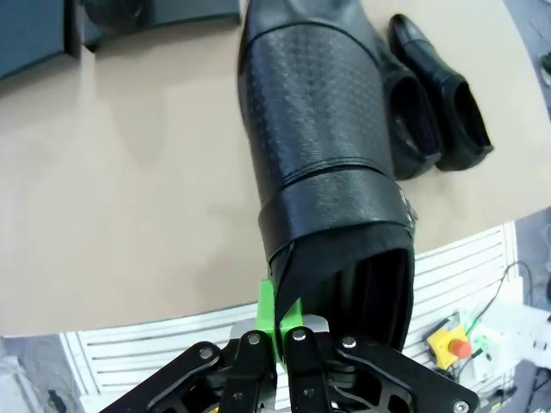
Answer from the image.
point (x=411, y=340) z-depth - 58 centimetres
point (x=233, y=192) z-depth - 39 centimetres
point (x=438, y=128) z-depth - 39 centimetres
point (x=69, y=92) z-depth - 36 centimetres
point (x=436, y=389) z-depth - 7 centimetres
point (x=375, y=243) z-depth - 11 centimetres
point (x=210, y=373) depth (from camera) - 10 centimetres
